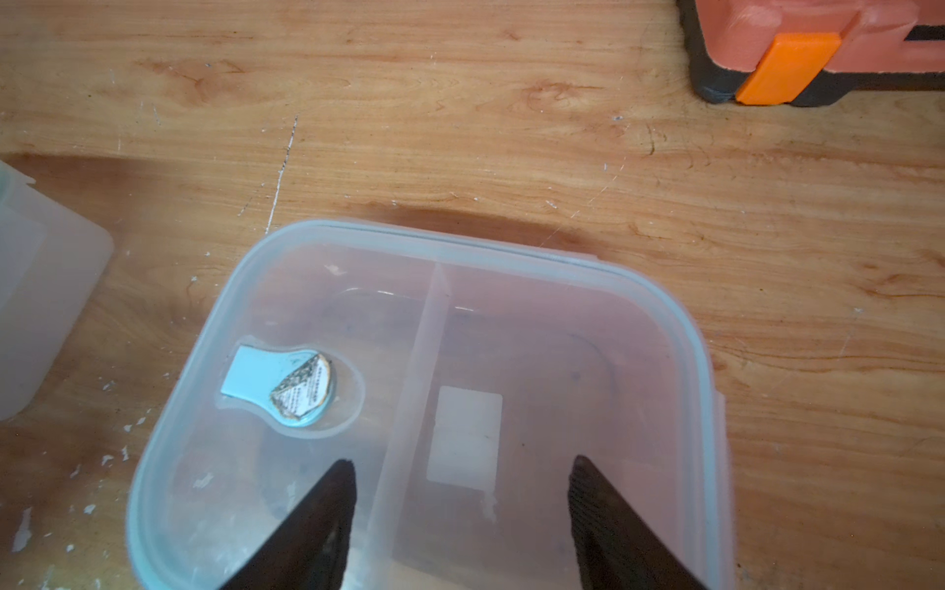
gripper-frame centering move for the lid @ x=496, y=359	Right: 0.018 meters, then down: 0.031 meters.
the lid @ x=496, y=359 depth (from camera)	0.190 meters.
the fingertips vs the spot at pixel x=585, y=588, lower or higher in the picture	Higher.
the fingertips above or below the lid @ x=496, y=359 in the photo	Below.
